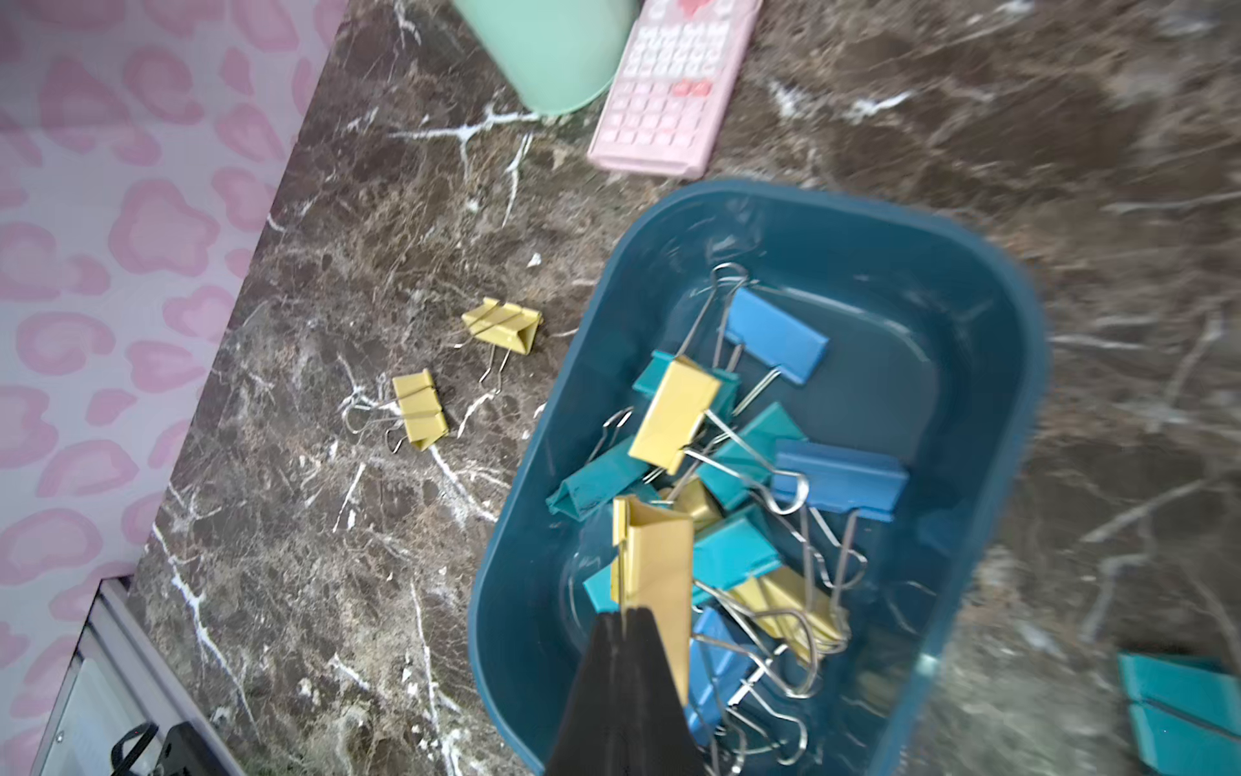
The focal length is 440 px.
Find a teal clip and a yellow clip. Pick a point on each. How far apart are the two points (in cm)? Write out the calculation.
Teal clip: pixel (596, 483), depth ≈ 21.3 cm
Yellow clip: pixel (501, 324), depth ≈ 28.9 cm
Gap in the image plane ≈ 10.6 cm
Depth gap = 28.9 - 21.3 = 7.6 cm
Straight-line distance = √(gap in the image plane² + depth gap²) = √(10.6² + 7.6²) = 13.0 cm
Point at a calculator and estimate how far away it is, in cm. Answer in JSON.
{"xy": [661, 117], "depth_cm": 27.1}
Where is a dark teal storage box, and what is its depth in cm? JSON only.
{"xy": [924, 389], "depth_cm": 20.1}
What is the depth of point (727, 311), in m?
0.239
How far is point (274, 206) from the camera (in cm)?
47.2
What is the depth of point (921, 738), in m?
0.181
